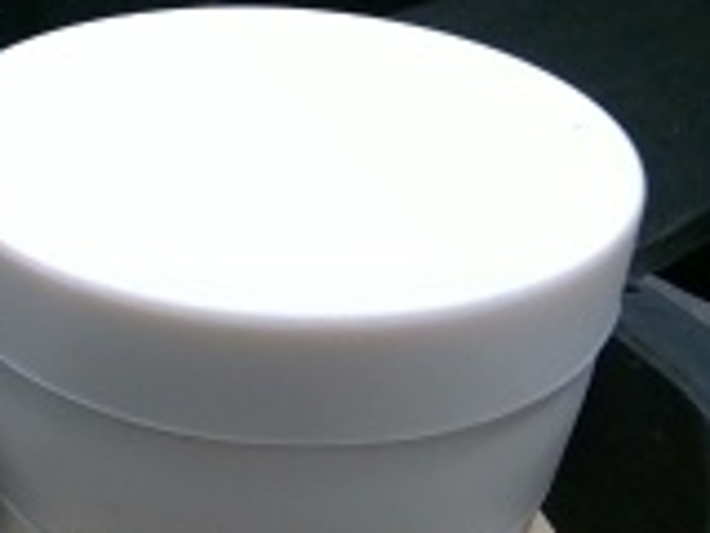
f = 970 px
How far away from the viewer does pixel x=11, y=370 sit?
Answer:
approximately 6.5cm
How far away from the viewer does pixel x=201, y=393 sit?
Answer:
approximately 6.1cm
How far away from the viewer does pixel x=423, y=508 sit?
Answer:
approximately 7.0cm
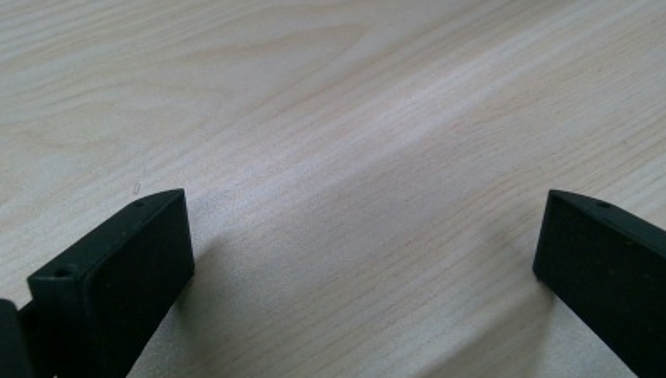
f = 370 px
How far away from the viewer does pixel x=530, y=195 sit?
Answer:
approximately 12.7cm
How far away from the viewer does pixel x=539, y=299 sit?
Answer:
approximately 11.1cm
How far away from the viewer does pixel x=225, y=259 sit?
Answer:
approximately 11.6cm
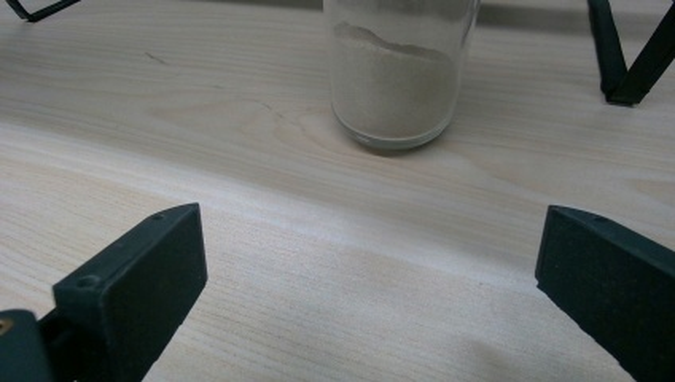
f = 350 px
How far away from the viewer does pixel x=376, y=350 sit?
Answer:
approximately 13.0cm
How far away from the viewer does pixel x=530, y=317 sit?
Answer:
approximately 13.5cm
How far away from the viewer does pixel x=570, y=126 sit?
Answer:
approximately 20.0cm
